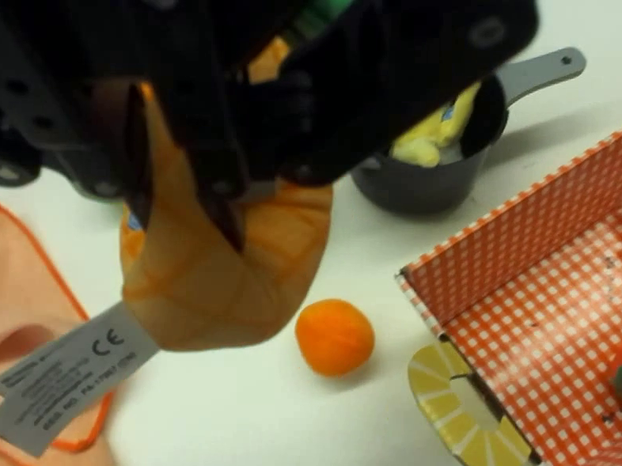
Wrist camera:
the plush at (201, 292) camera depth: 6.2 inches
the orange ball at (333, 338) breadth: 2.1 inches
